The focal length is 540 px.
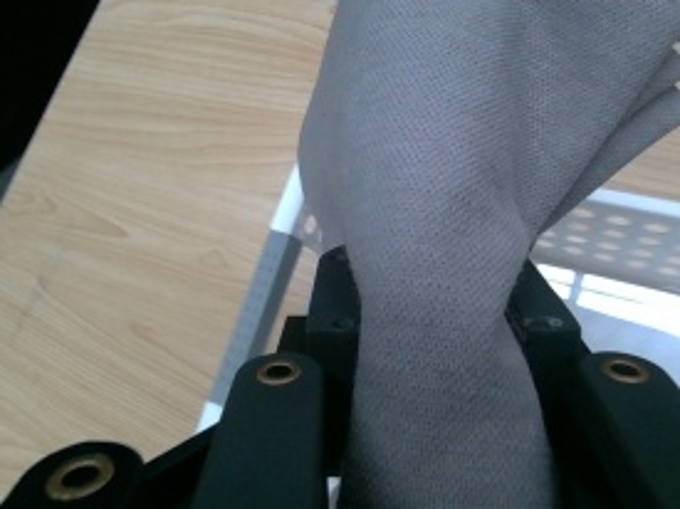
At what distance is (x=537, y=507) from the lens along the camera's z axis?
0.224ft

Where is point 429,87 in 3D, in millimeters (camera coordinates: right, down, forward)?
(13, -24, 76)

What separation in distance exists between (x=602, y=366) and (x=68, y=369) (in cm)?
36.9

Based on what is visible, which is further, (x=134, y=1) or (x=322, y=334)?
(x=134, y=1)

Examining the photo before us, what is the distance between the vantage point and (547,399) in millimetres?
77

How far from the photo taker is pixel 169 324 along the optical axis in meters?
0.344

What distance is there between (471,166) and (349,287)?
2.8 centimetres

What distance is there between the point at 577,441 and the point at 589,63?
0.056 meters

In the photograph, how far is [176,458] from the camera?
68mm

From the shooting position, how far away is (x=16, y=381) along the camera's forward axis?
0.378 m

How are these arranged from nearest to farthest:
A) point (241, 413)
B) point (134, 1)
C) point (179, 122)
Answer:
point (241, 413) → point (179, 122) → point (134, 1)

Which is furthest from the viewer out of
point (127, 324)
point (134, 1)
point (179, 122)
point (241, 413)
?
point (134, 1)

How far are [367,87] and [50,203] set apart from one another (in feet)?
1.291

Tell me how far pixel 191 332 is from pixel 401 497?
286 mm

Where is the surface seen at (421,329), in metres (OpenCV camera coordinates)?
(0.011, 0.010, 0.070)

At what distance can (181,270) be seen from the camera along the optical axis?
351 millimetres

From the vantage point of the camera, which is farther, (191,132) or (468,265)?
(191,132)

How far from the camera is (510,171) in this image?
0.260 ft

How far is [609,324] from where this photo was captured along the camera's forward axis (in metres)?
0.251

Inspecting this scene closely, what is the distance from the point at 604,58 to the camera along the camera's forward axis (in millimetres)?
80

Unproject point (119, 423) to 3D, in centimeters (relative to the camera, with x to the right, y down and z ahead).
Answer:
(-13.5, 10.5, 34.0)

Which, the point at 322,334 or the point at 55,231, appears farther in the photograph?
the point at 55,231

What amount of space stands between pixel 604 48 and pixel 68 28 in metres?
1.322
